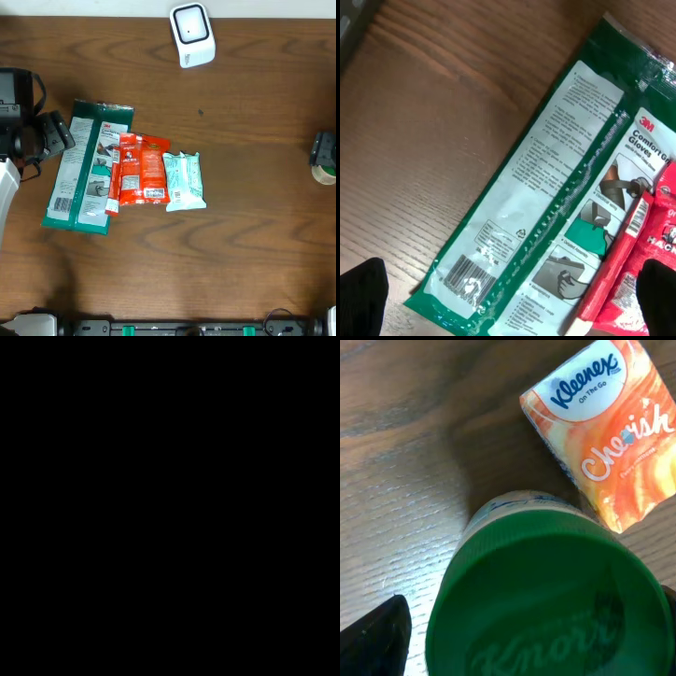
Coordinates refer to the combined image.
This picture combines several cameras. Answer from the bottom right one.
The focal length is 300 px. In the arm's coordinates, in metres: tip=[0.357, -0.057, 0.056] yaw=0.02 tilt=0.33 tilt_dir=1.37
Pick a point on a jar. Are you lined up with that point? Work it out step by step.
Jar: at (548, 597)
Going straight down, the gripper lands at: (522, 617)
Offset right in the picture ≈ 0.005 m
Offset up in the picture ≈ 0.015 m
Picture right, in the arm's axes = (cos(yaw), sin(yaw)) = (cos(0.02), sin(0.02)) = (1.000, 0.020)
Picture up, in the arm's axes = (-sin(yaw), cos(yaw)) = (-0.020, 1.000)
Move = offset right × picture right + offset up × picture up = 0.005 × (1.000, 0.020) + 0.015 × (-0.020, 1.000) = (0.005, 0.015) m
Goal = tip + move = (0.357, -0.057) + (0.005, 0.015) = (0.362, -0.042) m
Length of the move = √(0.005² + 0.015²) = 0.016 m
Lined up (within 0.02 m)? 0.016 < 0.02, so yes
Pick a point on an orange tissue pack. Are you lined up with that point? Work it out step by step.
Orange tissue pack: at (614, 429)
Going straight down, the gripper lands at: (522, 617)
Offset right in the picture ≈ 0.040 m
Offset up in the picture ≈ 0.063 m
Picture right, in the arm's axes = (cos(yaw), sin(yaw)) = (cos(0.02), sin(0.02)) = (1.000, 0.020)
Picture up, in the arm's axes = (-sin(yaw), cos(yaw)) = (-0.020, 1.000)
Move = offset right × picture right + offset up × picture up = 0.040 × (1.000, 0.020) + 0.063 × (-0.020, 1.000) = (0.039, 0.064) m
Goal = tip + move = (0.357, -0.057) + (0.039, 0.064) = (0.396, 0.007) m
Length of the move = √(0.039² + 0.064²) = 0.075 m
Lined up (within 0.02 m)? 0.075 ≥ 0.02, so no
